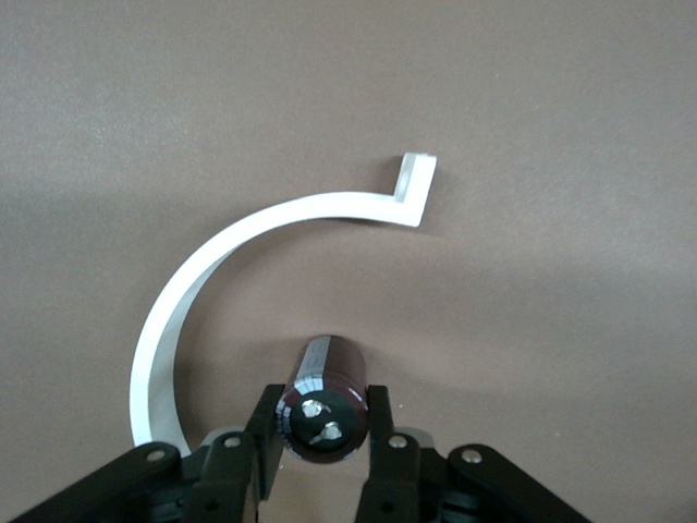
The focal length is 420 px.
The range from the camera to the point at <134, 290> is 170 millimetres.
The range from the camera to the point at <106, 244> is 167 millimetres.
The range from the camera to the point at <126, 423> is 177 millimetres.
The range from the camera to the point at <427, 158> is 142 millimetres.
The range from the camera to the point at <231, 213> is 168 millimetres.
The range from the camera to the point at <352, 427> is 130 millimetres.
